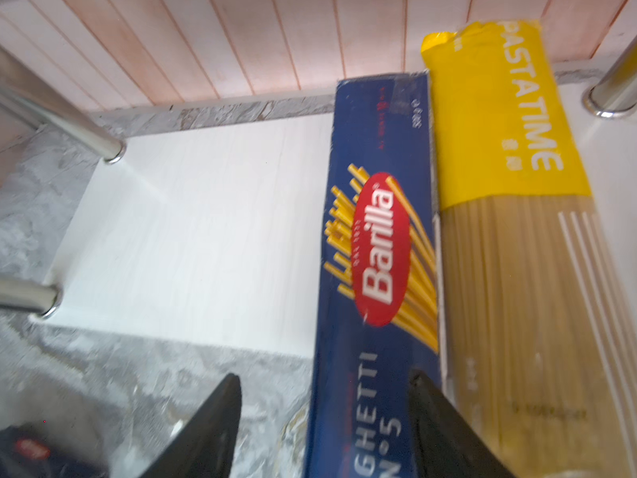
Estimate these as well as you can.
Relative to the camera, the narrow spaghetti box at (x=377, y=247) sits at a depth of fifteen centimetres.
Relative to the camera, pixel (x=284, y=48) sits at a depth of thirty-five centimetres.
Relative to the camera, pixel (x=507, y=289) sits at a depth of fourteen centimetres.
